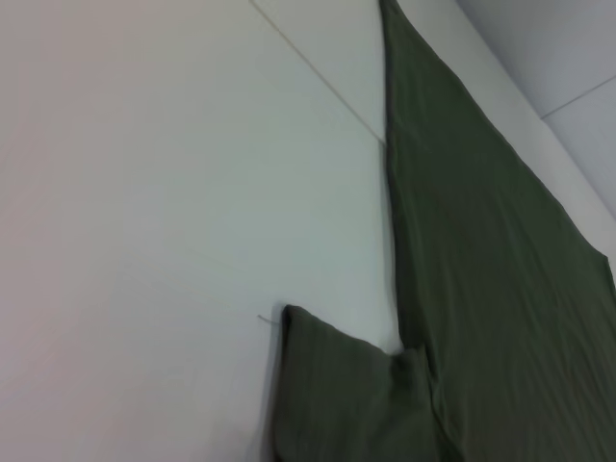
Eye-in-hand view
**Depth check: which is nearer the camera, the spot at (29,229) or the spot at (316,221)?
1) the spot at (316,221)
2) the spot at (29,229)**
2

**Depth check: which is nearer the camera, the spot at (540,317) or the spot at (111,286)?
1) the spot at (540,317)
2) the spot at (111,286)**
2

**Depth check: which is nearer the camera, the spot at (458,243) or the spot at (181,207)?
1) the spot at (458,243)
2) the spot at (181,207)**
2

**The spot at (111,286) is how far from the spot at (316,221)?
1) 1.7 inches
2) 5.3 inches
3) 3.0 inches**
2

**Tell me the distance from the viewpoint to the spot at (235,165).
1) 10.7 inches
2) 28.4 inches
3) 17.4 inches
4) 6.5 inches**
1

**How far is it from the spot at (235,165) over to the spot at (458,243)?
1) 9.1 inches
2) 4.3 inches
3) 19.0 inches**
1

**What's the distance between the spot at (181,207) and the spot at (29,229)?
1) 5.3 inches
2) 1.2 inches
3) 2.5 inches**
3

